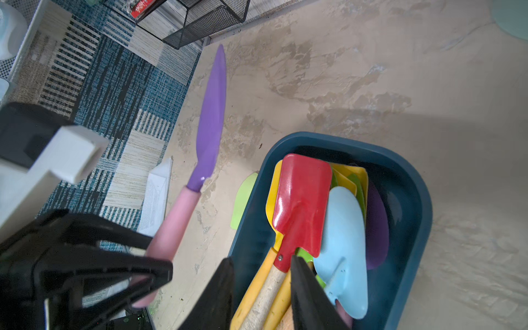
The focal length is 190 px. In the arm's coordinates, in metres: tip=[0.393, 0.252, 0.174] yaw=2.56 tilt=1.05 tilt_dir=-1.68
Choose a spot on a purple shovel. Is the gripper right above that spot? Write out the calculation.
Purple shovel: at (165, 242)
Going straight down, the gripper lands at: (333, 262)
Gap right in the picture ≈ -0.100 m
Gap up in the picture ≈ 0.014 m
Picture right, in the arm's axes = (cos(yaw), sin(yaw)) = (cos(2.56), sin(2.56)) = (-0.836, 0.549)
Picture up, in the arm's axes = (-sin(yaw), cos(yaw)) = (-0.549, -0.836)
Move = gap right × picture right + gap up × picture up = -0.100 × (-0.836, 0.549) + 0.014 × (-0.549, -0.836) = (0.076, -0.067) m
Goal = tip + move = (0.393, 0.252) + (0.076, -0.067) = (0.469, 0.185) m
Distance to move = √(0.076² + (-0.067)²) = 0.101 m
Lined up (within 0.02 m)? 0.101 ≥ 0.02, so no
